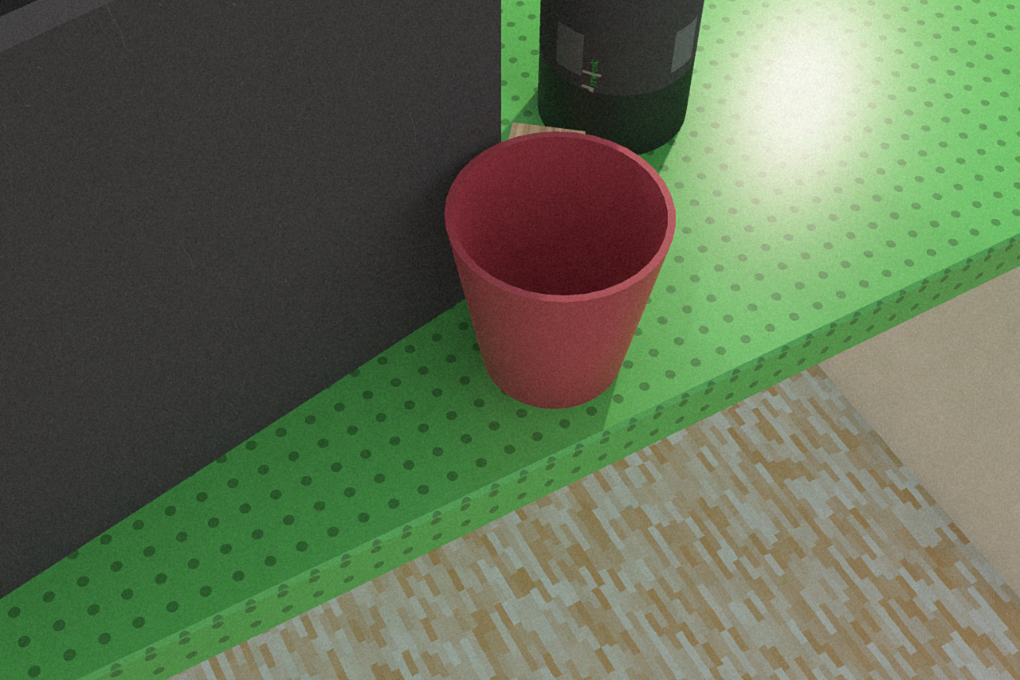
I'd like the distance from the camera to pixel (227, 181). The depth of pixel (227, 181) is 0.405 m.
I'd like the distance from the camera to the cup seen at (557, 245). The depth of the cup seen at (557, 245) is 0.529 m.
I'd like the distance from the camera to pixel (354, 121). The depth of pixel (354, 121) is 0.428 m.
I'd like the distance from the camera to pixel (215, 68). The depth of pixel (215, 68) is 0.371 m.
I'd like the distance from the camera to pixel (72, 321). The depth of pixel (72, 321) is 0.398 m.
